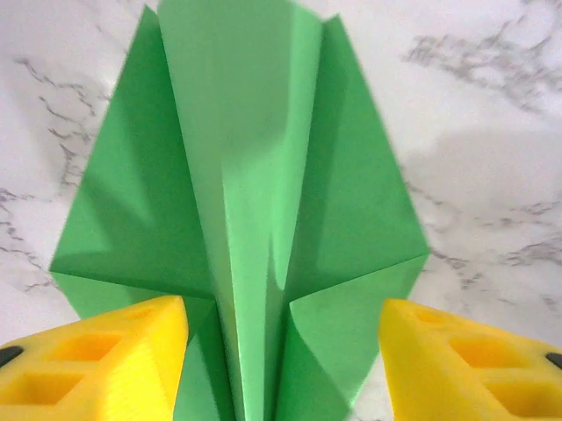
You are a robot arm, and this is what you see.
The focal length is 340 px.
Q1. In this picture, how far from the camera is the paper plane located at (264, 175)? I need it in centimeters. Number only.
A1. 10.5

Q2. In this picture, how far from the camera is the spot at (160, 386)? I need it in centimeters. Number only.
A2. 7.6

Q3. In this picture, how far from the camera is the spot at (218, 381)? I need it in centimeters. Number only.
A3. 11.1

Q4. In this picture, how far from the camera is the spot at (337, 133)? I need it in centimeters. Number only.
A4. 13.1

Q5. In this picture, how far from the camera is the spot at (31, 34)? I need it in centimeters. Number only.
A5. 13.4

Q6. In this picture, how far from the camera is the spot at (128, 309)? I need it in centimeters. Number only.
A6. 8.1

